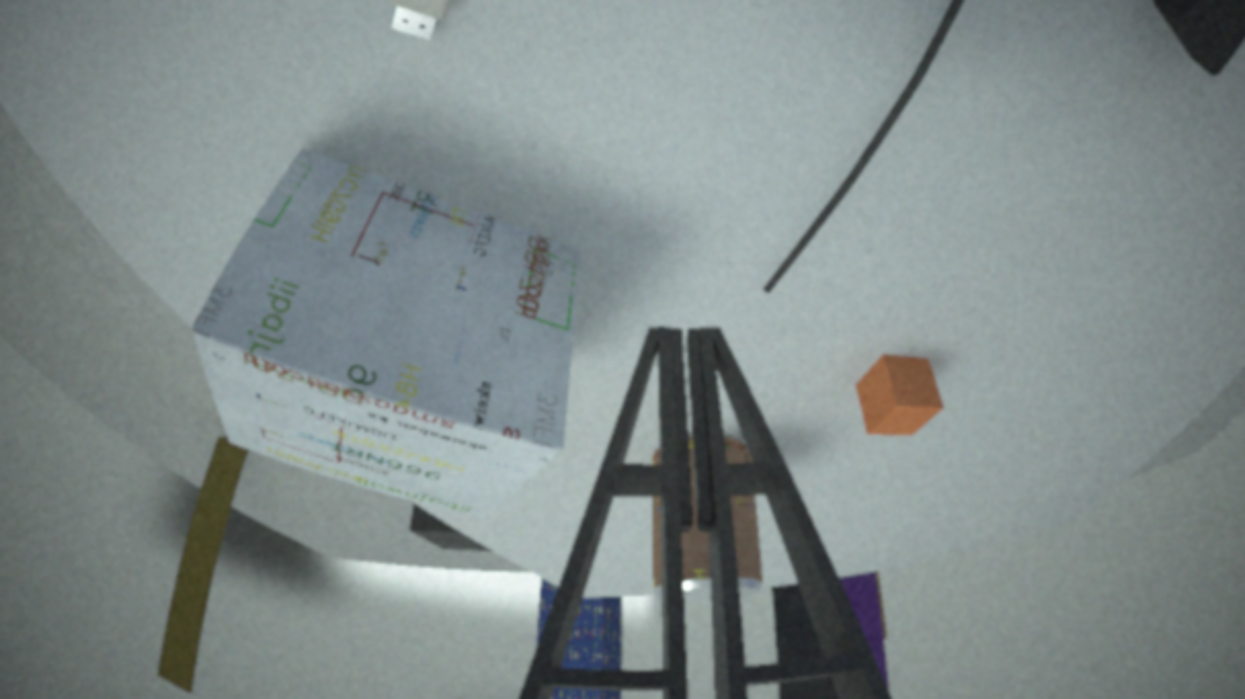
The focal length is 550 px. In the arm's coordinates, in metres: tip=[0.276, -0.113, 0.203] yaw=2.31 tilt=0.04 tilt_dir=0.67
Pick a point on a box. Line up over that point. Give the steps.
Box: pixel (392, 339)
Where the gripper would land: (665, 64)
Gap right in the picture ≈ -0.089 m
Gap up in the picture ≈ -0.059 m
Picture right, in the arm's axes = (cos(yaw), sin(yaw)) = (cos(2.31), sin(2.31)) = (-0.674, 0.739)
Picture up, in the arm's axes = (-sin(yaw), cos(yaw)) = (-0.739, -0.674)
Move = gap right × picture right + gap up × picture up = -0.089 × (-0.674, 0.739) + (-0.059) × (-0.739, -0.674) = (0.104, -0.026) m
Target = tip + move = (0.276, -0.113) + (0.104, -0.026) = (0.380, -0.139) m
Distance to move = √(0.104² + (-0.026)²) = 0.107 m
Lined up before the move (within 0.02 m)? 0.107 ≥ 0.02, so no
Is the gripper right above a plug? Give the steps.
Plug: pixel (1186, 11)
Where the gripper would land: (665, 64)
Gap right in the picture ≈ 0.191 m
Gap up in the picture ≈ 0.070 m
Picture right, in the arm's axes = (cos(yaw), sin(yaw)) = (cos(2.31), sin(2.31)) = (-0.674, 0.739)
Picture up, in the arm's axes = (-sin(yaw), cos(yaw)) = (-0.739, -0.674)
Move = gap right × picture right + gap up × picture up = 0.191 × (-0.674, 0.739) + 0.070 × (-0.739, -0.674) = (-0.180, 0.094) m
Target = tip + move = (0.276, -0.113) + (-0.180, 0.094) = (0.096, -0.019) m
Distance to move = √((-0.180)² + 0.094²) = 0.203 m
Lined up (within 0.02 m)? 0.203 ≥ 0.02, so no
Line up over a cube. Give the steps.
Cube: pixel (899, 394)
Where the gripper would land: (665, 64)
Gap right in the picture ≈ 0.142 m
Gap up in the picture ≈ -0.169 m
Picture right, in the arm's axes = (cos(yaw), sin(yaw)) = (cos(2.31), sin(2.31)) = (-0.674, 0.739)
Picture up, in the arm's axes = (-sin(yaw), cos(yaw)) = (-0.739, -0.674)
Move = gap right × picture right + gap up × picture up = 0.142 × (-0.674, 0.739) + (-0.169) × (-0.739, -0.674) = (0.029, 0.219) m
Target = tip + move = (0.276, -0.113) + (0.029, 0.219) = (0.305, 0.106) m
Distance to move = √(0.029² + 0.219²) = 0.221 m
Lined up before the move (within 0.02 m)? 0.221 ≥ 0.02, so no
